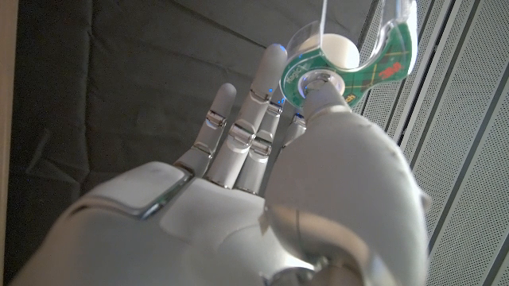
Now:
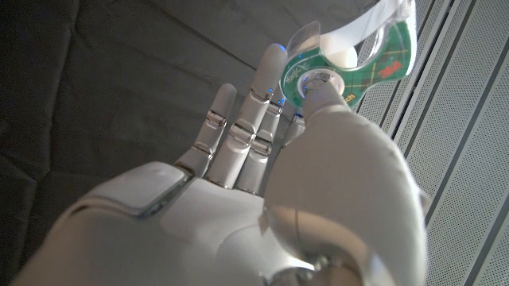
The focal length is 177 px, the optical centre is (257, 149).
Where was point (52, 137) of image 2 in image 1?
[87, 140]
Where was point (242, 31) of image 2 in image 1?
[251, 9]
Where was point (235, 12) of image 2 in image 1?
out of view
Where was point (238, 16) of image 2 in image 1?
out of view
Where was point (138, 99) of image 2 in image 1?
[158, 95]
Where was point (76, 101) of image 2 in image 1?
[103, 103]
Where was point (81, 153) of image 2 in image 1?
[114, 153]
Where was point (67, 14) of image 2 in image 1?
[83, 18]
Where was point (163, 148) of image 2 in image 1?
[186, 141]
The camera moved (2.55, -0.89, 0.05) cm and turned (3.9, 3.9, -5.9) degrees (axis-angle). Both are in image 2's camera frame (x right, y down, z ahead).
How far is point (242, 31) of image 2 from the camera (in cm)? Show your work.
Same point in image 1: (251, 9)
Lens distortion: small, but non-square pixels can throw off triangulation
Depth: about 48.8 cm
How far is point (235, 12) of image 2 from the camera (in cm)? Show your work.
Same point in image 1: out of view, so can't triangulate
Depth: about 46.6 cm
